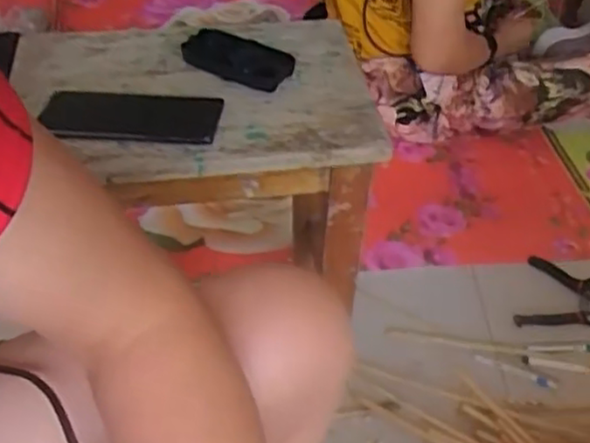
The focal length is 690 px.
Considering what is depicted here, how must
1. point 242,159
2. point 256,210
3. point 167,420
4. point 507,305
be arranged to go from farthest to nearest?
point 256,210
point 507,305
point 242,159
point 167,420

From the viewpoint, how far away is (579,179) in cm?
126.5

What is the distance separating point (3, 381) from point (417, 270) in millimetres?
770

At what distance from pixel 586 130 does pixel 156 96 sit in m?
1.046

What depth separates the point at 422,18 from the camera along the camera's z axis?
1240 millimetres

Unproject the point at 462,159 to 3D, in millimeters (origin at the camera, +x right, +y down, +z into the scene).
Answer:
(326, -120, 1330)

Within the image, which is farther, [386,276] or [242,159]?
[386,276]

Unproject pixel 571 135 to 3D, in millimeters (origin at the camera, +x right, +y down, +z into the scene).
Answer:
(567, -177, 1396)

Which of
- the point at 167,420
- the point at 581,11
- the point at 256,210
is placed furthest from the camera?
the point at 581,11

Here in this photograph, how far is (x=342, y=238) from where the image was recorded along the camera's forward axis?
2.319ft

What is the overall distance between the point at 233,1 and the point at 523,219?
3.003ft

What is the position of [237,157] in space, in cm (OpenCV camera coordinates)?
(-5.0, -5.6, 60.9)

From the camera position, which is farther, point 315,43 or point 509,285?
point 509,285

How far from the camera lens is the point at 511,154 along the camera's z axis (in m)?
1.322

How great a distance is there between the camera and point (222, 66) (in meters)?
0.675

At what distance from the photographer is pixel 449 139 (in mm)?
1349

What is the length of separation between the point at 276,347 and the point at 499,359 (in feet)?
2.070

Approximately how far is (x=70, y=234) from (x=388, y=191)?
1082 mm

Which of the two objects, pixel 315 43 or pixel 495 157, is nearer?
pixel 315 43

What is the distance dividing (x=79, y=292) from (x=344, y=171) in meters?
0.358

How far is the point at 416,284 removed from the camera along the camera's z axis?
1.096 meters

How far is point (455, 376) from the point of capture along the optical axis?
3.091 feet

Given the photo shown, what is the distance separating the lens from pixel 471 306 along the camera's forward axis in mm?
1064
